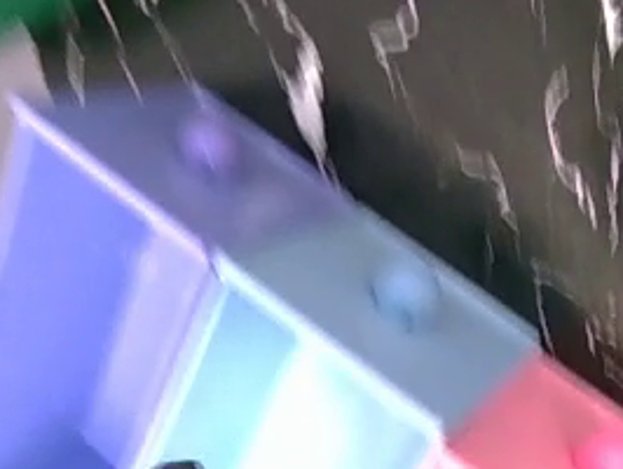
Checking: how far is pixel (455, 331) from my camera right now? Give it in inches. 10.3 in
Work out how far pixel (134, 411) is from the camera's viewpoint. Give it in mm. 377 mm
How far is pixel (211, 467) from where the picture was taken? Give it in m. 0.326 m
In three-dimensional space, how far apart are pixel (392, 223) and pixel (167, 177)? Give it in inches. 3.0 in
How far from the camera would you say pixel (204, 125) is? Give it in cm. 28.5 cm
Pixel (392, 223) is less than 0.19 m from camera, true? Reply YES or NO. NO
